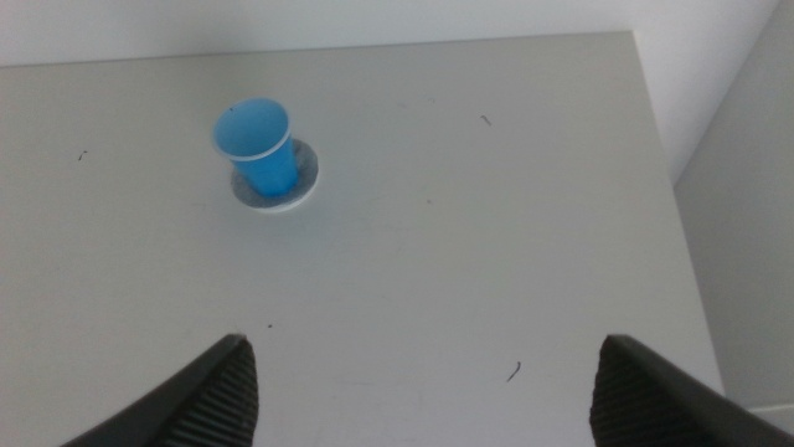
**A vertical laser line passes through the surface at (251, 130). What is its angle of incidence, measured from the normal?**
8 deg

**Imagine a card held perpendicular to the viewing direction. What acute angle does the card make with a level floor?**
32 deg

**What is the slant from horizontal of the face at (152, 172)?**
0 deg

